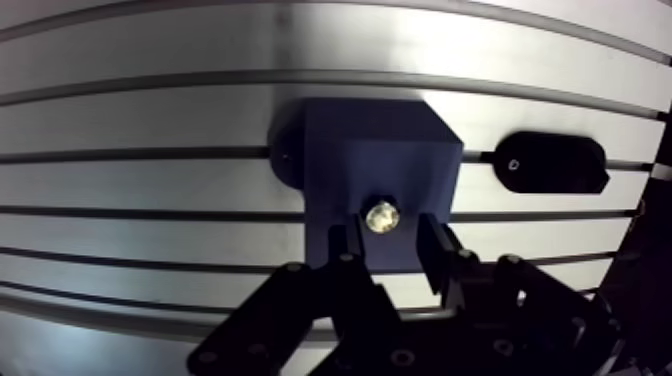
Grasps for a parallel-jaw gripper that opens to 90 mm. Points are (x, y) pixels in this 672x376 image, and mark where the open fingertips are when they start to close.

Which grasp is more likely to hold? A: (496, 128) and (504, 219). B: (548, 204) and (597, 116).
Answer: B

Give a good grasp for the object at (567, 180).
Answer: [[545, 200], [564, 120]]

